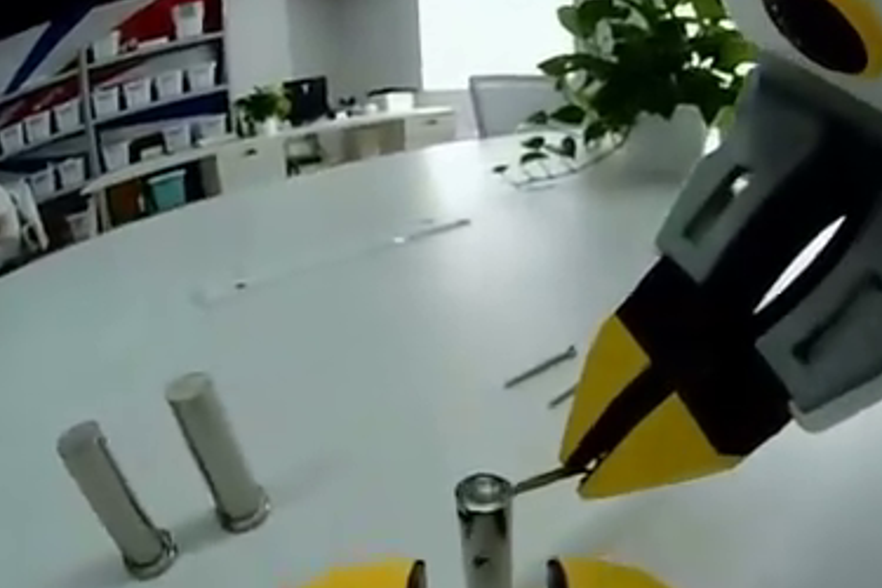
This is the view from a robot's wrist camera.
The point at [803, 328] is 10 cm above the tabletop.
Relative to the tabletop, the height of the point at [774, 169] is 13 cm.
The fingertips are 4 cm off the tabletop.
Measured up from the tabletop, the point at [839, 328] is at 11 cm.
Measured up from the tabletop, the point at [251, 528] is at 0 cm.
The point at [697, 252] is 11 cm above the tabletop.
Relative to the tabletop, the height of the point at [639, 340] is 8 cm.
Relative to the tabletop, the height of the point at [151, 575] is 0 cm.
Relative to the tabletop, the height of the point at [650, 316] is 9 cm.
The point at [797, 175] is 13 cm above the tabletop.
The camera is 15 cm above the tabletop.
